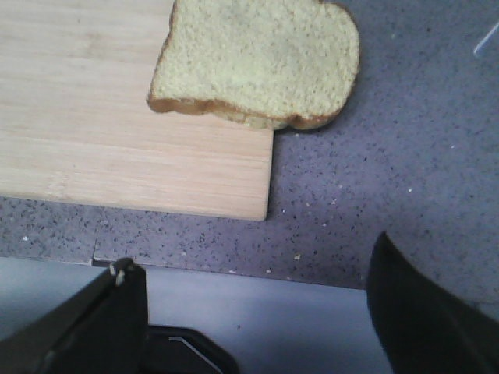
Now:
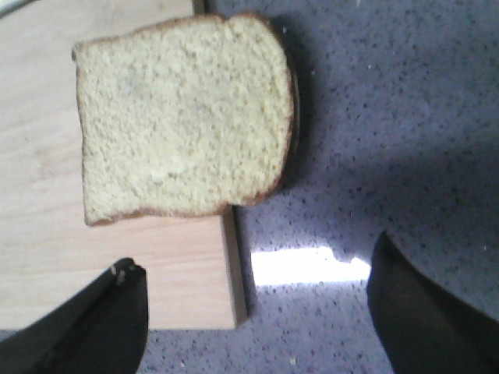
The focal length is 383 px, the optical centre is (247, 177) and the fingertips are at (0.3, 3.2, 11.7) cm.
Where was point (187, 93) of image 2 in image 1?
[281, 33]
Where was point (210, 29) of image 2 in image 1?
[310, 3]
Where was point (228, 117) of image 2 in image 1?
[311, 59]
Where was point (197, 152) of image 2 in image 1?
[280, 74]
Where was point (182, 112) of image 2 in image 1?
[274, 44]
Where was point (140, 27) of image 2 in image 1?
out of view
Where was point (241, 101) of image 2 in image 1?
[323, 53]
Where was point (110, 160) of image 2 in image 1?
[193, 57]
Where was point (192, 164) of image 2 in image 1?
[273, 81]
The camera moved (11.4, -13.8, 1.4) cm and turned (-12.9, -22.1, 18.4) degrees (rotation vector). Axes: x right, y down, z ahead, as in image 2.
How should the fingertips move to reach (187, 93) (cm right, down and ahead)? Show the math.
Match in image 1: (281, 33)
Lens distortion: small
Corrected for the turn = (281, 33) rotated by (12.9, 22.1, -18.4) degrees = (379, -128)
Parallax in y = -128 − 93 = -221 px
Pixels from centre = -128 − 177 = -305 px
Depth = (focal length × move down − pixels from centre × move ahead) ÷ parallax = (383 × (-13.8) − (-305) × 1.4) ÷ (-221) = (-5285.4 − (-427)) ÷ (-221) = -4858.4 ÷ (-221) = 22.0 cm
Right of the camera = (x − centre x) × depth ÷ focal length = (187 − 247) × 22.0 ÷ 383 = -3.4 cm
Down from the camera = (y − centre y) × depth ÷ focal length = (93 − 177) × 22.0 ÷ 383 = -4.8 cm
From the fingertips = (right, down, depth) − fingertips = (-3.4, -4.8, 22.0) − (0.3, 3.2, 11.7) = (-3.7, -8.0, 10.3) cm
If I closed now, would that point be between the fingertips? no
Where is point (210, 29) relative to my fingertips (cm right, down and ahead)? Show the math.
Match in image 1: (310, 3)
Lens distortion: small
Corrected for the turn = (310, 3) rotated by (12.9, 22.1, -18.4) degrees = (406, -191)
Parallax in y = -191 − 29 = -220 px
Pixels from centre = -191 − 177 = -368 px
Depth = (focal length × move down − pixels from centre × move ahead) ÷ parallax = (383 × (-13.8) − (-368) × 1.4) ÷ (-220) = (-5285.4 − (-515.2)) ÷ (-220) = -4770.2 ÷ (-220) = 21.7 cm
Right of the camera = (x − centre x) × depth ÷ focal length = (210 − 247) × 21.7 ÷ 383 = -2.1 cm
Down from the camera = (y − centre y) × depth ÷ focal length = (29 − 177) × 21.7 ÷ 383 = -8.4 cm
From the fingertips = (right, down, depth) − fingertips = (-2.1, -8.4, 21.7) − (0.3, 3.2, 11.7) = (-2.4, -11.6, 10.0) cm
If I closed now, would that point be between the fingertips? no
